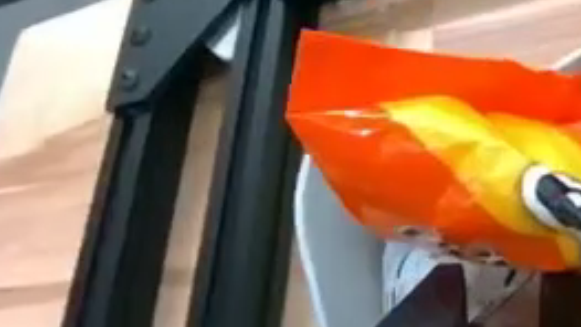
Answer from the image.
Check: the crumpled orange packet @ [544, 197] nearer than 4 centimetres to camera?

no

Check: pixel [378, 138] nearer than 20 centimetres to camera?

yes

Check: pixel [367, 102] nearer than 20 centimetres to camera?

yes

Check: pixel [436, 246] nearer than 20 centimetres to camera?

yes

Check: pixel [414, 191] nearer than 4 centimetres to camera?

no

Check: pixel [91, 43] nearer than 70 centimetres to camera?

yes

